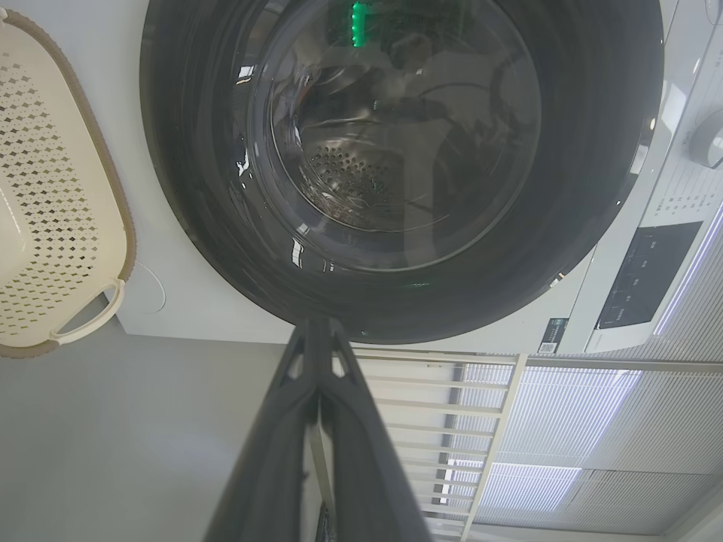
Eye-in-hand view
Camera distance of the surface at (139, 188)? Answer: 40.3 centimetres
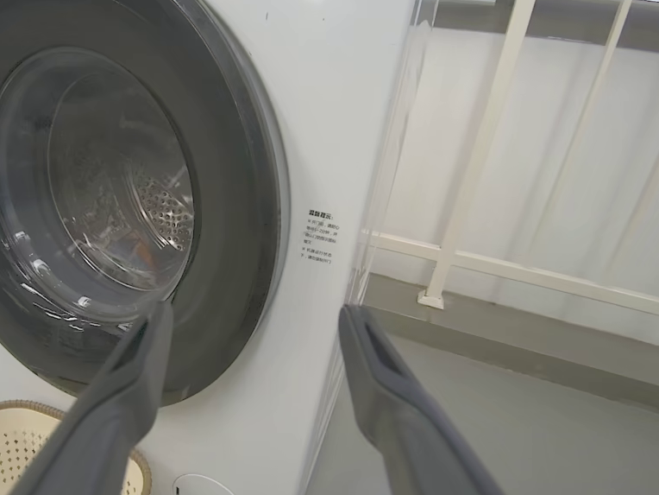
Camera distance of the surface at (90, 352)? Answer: 41.7 centimetres
